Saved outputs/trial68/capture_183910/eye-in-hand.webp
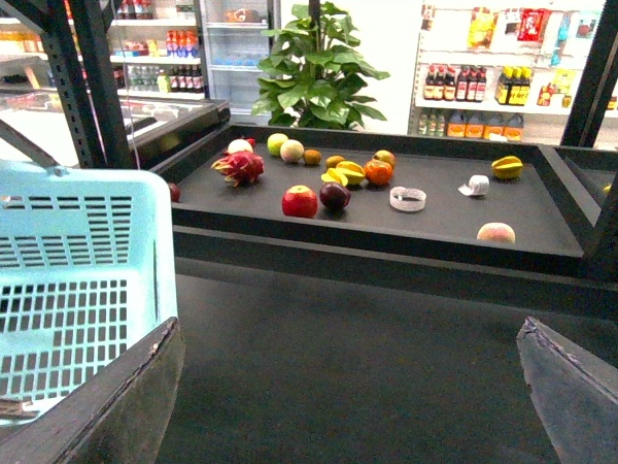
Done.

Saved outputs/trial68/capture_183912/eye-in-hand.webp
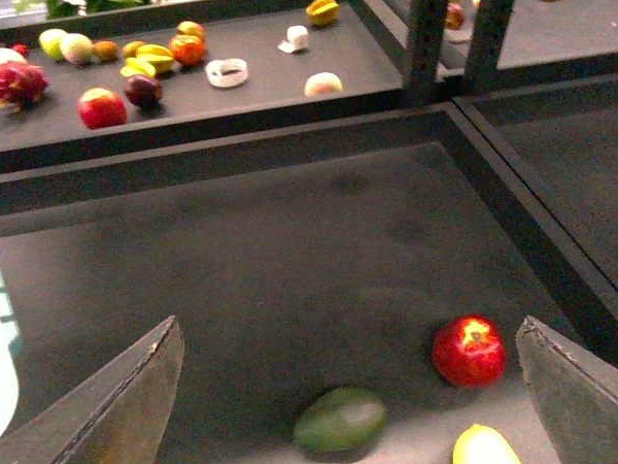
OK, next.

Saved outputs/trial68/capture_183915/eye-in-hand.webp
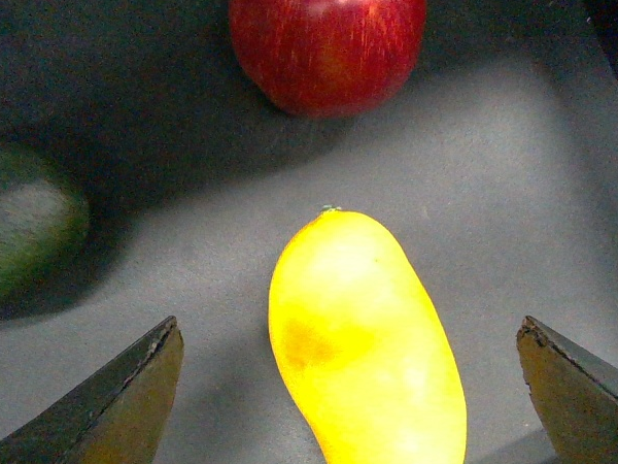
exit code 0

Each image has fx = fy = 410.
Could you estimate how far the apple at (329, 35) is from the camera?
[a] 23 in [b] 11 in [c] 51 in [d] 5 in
d
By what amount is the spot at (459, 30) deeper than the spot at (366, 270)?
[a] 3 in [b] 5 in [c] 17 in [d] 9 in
a
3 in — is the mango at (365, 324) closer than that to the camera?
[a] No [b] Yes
a
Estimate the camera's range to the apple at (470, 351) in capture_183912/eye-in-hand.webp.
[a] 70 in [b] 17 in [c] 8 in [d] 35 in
b
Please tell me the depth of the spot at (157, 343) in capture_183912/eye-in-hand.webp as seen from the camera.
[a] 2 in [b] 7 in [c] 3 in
c
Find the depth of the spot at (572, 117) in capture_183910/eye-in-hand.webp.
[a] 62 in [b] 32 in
a
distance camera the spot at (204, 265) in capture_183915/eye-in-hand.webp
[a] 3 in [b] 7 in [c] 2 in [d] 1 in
b
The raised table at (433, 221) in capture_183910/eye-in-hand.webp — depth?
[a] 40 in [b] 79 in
a
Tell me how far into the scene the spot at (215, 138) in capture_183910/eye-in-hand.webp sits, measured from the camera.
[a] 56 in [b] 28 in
a
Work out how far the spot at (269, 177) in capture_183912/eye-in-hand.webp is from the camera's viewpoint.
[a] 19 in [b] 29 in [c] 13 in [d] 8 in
b
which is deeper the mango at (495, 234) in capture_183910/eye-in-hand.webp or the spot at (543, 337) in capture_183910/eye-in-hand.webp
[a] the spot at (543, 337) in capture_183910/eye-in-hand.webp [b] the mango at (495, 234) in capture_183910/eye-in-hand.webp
b
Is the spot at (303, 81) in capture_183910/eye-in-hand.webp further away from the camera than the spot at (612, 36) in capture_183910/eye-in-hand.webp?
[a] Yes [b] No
a
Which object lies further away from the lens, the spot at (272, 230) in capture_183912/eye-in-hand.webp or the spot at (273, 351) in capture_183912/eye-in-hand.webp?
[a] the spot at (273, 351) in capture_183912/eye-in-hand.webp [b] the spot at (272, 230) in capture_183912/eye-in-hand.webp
b
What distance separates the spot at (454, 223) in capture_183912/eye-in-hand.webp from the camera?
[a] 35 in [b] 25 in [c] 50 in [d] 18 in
b
